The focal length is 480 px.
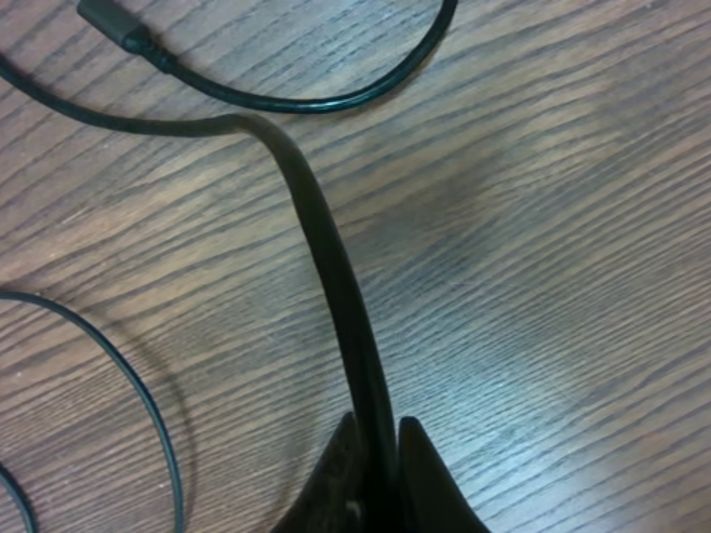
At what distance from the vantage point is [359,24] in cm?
16.7

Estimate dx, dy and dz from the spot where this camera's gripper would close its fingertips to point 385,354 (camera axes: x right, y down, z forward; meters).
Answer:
(0.006, 0.002, 0.105)

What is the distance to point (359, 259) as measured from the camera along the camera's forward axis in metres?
0.190

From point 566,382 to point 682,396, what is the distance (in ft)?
0.172

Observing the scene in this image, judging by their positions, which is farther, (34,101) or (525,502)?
(525,502)

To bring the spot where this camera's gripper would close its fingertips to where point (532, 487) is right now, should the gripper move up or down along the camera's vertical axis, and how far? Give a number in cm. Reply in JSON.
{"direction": "down", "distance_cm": 6.7}

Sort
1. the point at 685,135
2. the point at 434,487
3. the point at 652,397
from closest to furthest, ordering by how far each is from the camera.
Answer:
the point at 434,487
the point at 685,135
the point at 652,397

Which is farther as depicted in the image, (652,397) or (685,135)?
(652,397)

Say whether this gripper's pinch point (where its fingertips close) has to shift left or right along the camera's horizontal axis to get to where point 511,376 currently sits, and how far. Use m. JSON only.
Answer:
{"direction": "right", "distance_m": 0.059}

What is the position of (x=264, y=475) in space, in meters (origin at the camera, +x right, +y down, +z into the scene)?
(-0.040, 0.094, 0.219)

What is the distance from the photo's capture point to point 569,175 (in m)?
0.175

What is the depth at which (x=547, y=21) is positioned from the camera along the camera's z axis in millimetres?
162

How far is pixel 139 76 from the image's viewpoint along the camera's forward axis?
17.6cm

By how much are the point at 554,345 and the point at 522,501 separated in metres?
0.079

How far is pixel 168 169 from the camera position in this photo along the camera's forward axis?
184 mm

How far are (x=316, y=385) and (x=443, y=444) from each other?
0.205 ft

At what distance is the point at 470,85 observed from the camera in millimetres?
169

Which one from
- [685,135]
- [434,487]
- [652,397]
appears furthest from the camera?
[652,397]

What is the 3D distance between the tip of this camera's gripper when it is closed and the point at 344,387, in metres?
0.112

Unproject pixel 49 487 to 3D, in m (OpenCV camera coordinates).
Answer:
(-0.137, 0.100, 0.226)

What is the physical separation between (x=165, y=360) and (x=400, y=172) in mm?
124

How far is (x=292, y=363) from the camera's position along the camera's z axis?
0.203 metres

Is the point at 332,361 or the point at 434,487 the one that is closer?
the point at 434,487

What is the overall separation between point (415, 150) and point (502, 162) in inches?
1.30

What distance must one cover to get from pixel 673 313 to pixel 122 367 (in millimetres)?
229

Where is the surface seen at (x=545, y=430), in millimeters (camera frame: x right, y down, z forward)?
(84, 72, 205)

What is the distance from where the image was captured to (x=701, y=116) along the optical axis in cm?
16.6
